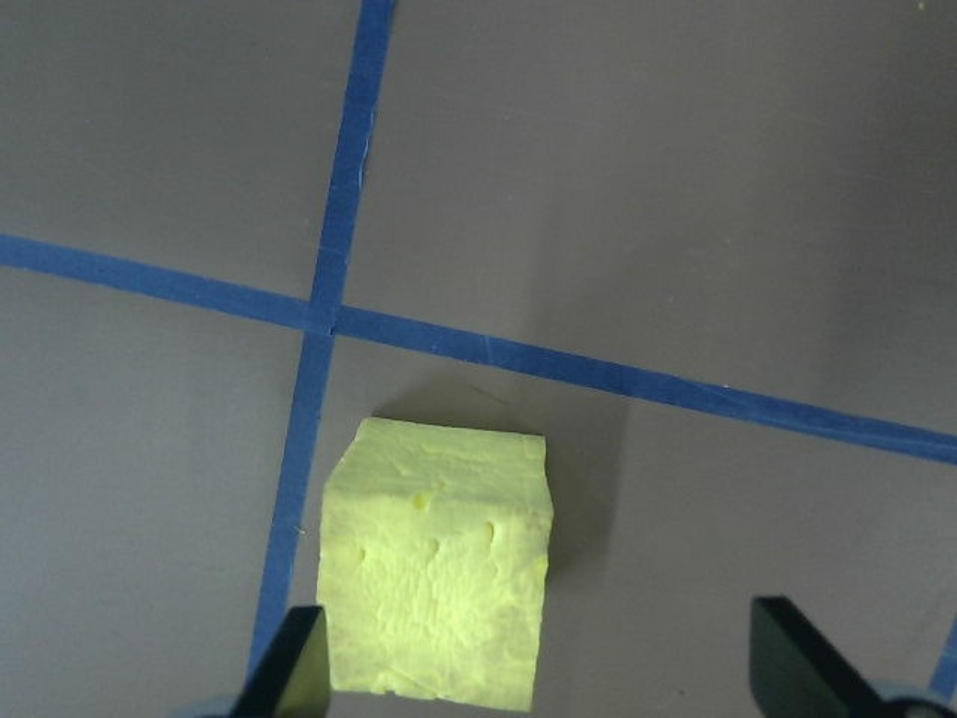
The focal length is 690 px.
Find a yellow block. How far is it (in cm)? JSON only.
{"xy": [437, 600], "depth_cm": 18.2}
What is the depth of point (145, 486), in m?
0.24
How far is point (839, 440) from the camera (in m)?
0.23
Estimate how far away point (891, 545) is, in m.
0.24
